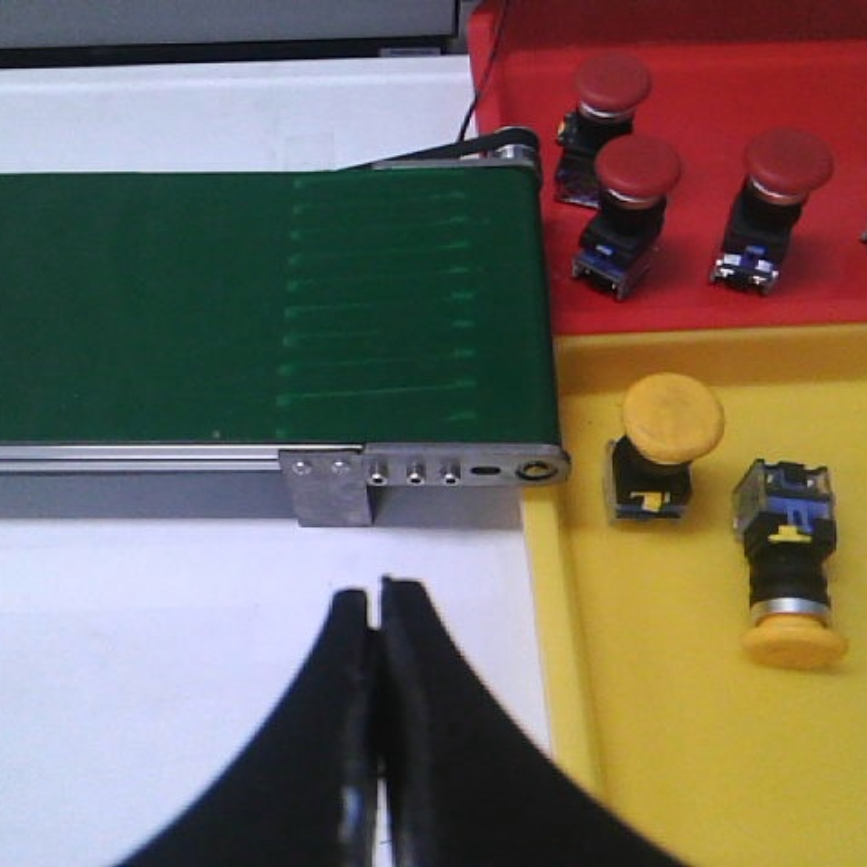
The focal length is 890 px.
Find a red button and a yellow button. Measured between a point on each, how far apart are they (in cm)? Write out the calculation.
Red button: at (640, 167), depth ≈ 40.3 cm
Yellow button: at (672, 416), depth ≈ 33.7 cm
Gap across the image ≈ 11.2 cm
Depth gap = 40.3 - 33.7 = 6.6 cm
Distance = √(gap across the image² + depth gap²) = √(11.2² + 6.6²) = 13.0 cm
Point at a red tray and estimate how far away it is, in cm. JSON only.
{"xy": [857, 91], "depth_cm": 53.0}
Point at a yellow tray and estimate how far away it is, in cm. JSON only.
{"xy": [745, 763], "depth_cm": 34.4}
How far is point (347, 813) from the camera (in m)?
0.067
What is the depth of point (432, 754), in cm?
7.5
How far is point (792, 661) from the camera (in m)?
0.352
